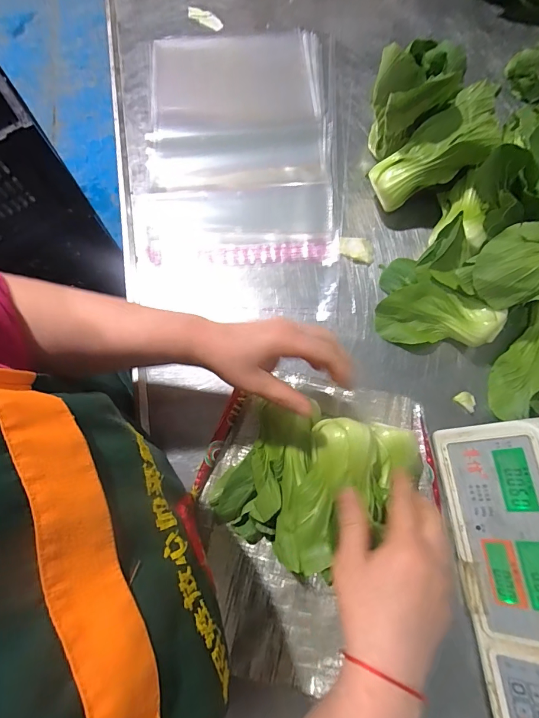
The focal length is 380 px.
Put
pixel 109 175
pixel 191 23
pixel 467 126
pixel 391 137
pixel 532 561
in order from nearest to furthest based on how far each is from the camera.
pixel 532 561 → pixel 467 126 → pixel 391 137 → pixel 191 23 → pixel 109 175

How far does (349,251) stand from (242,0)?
47.5 cm

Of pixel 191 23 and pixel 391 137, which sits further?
pixel 191 23

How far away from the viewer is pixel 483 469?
1.262ft

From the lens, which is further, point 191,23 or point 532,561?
point 191,23

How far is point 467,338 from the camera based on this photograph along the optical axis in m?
0.434

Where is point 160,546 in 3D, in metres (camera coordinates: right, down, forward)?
(-0.065, 0.112, 0.225)

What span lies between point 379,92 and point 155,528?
51.7 centimetres

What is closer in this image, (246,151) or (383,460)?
(383,460)

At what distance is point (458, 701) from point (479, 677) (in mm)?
30

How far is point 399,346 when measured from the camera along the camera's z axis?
458mm

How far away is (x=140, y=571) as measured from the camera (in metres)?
0.205

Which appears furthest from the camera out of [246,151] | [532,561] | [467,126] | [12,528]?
[246,151]

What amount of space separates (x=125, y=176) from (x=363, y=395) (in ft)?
1.427

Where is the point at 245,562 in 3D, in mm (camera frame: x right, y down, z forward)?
(-25, 215, 397)

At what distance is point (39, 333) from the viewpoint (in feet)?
1.006

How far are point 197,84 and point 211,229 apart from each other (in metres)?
0.254

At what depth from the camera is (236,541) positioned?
1.319 ft

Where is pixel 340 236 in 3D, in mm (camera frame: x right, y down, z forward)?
(94, -162, 497)

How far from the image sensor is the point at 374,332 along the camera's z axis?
465mm

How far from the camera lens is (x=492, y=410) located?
1.445ft

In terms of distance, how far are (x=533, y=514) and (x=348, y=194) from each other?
0.431 meters

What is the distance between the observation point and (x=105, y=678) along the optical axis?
16.0 centimetres
